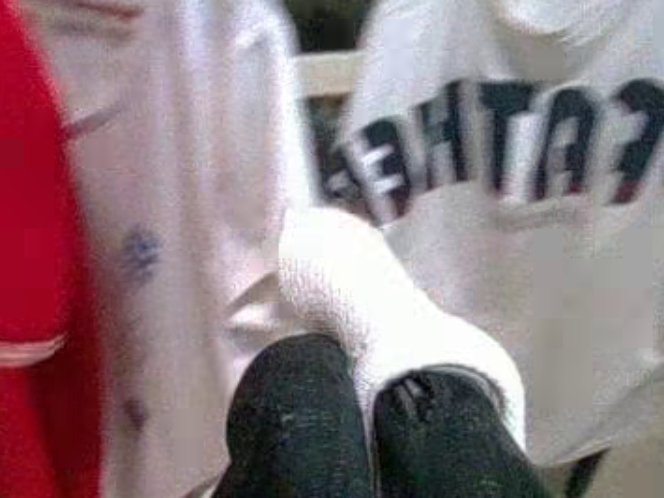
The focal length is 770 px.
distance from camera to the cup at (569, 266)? Not found
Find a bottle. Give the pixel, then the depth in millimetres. Not in view
Where in the image do you see a white cloth, and how far from the camera (in millimetres)? (391, 309), 90 mm
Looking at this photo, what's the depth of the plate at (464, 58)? No plate in view
